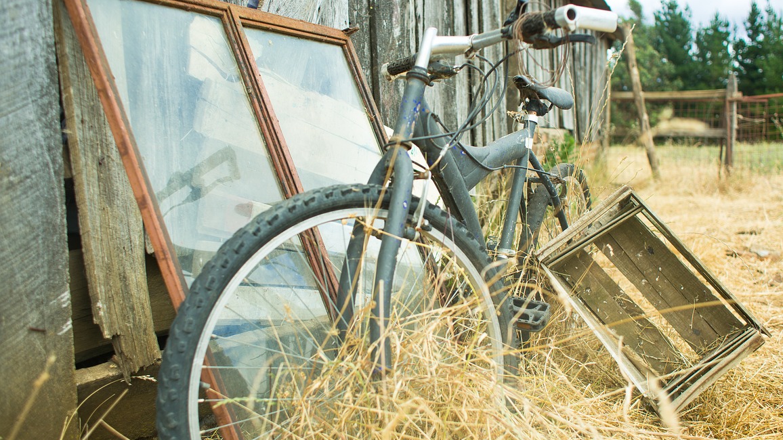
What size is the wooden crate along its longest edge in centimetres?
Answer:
51.1 centimetres
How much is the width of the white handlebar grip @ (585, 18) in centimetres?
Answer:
3.6 centimetres
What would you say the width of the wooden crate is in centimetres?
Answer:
30.8 centimetres
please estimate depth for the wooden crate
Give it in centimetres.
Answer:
159.3 centimetres
